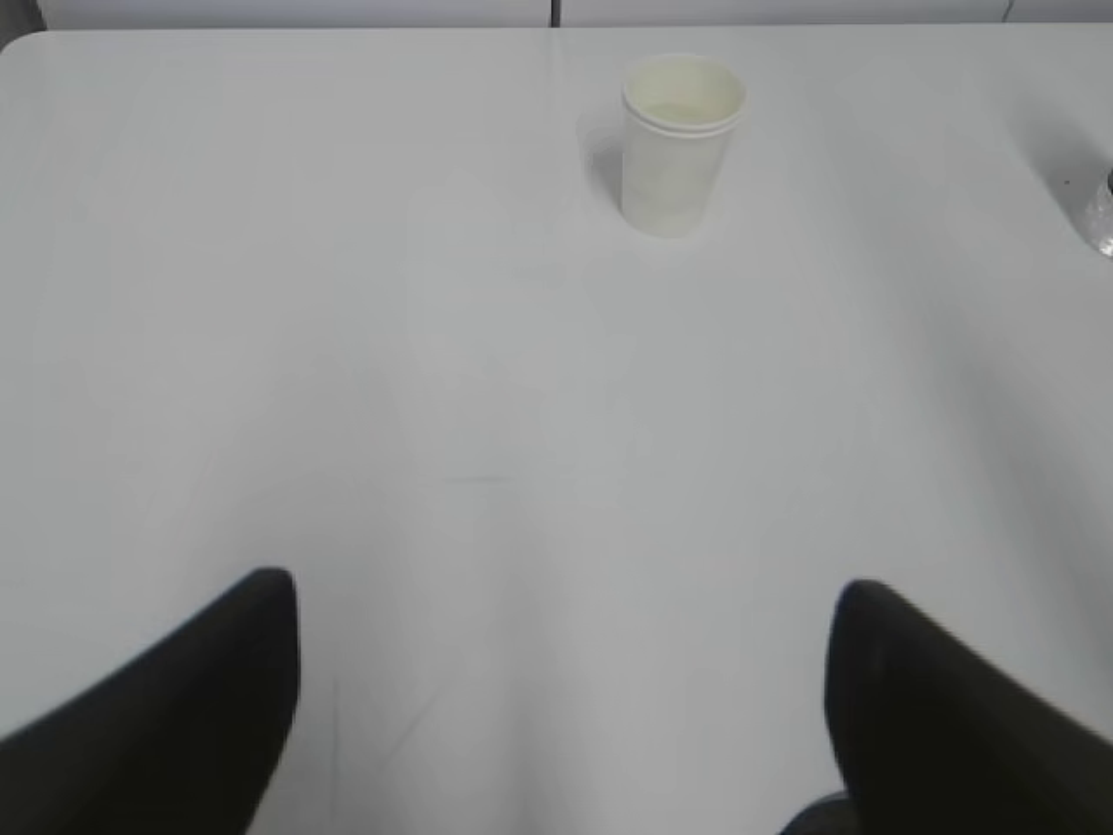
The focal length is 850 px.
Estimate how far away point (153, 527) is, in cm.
38.2
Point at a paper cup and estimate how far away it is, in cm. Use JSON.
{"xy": [682, 100], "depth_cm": 51.6}
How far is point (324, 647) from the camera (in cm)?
35.2
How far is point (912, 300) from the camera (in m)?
0.499
